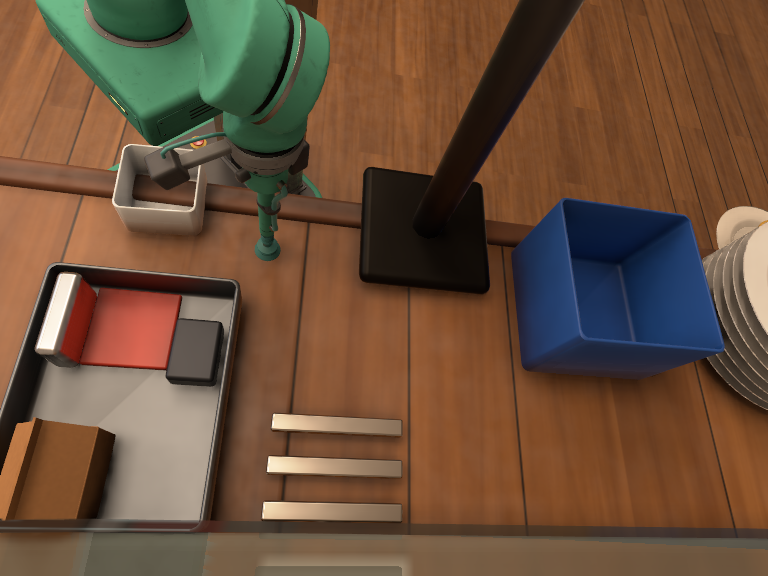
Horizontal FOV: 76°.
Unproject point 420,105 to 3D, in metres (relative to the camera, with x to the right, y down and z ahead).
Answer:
(0.155, -0.773, 2.078)

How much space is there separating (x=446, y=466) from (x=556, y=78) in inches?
88.44

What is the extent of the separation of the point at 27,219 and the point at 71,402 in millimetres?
236

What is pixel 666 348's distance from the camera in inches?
21.07

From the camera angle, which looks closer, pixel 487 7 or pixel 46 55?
pixel 46 55

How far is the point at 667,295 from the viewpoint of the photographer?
63.8 centimetres

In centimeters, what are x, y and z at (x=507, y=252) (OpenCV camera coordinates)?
(17.9, -5.1, 71.1)

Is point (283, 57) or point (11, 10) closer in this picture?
point (283, 57)

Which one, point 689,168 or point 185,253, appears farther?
point 689,168

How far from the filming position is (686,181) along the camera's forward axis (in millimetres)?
2224

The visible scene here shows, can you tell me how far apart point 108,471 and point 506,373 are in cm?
46.5

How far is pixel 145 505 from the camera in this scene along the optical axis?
19.42 inches

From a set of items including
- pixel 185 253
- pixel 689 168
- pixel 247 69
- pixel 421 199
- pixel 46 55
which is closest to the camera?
pixel 247 69

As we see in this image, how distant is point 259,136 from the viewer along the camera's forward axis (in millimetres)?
396

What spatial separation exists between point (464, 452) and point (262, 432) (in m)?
0.237

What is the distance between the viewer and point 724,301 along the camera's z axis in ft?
2.196

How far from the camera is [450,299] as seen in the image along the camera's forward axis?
0.661m

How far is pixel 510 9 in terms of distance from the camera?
245.6 cm

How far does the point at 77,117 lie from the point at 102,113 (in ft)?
0.265

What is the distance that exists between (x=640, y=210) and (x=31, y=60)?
211.0cm

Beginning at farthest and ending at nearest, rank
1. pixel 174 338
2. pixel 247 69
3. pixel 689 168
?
pixel 689 168 > pixel 174 338 > pixel 247 69

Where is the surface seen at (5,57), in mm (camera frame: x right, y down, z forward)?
(-1359, -828, 1763)

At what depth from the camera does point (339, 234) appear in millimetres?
666
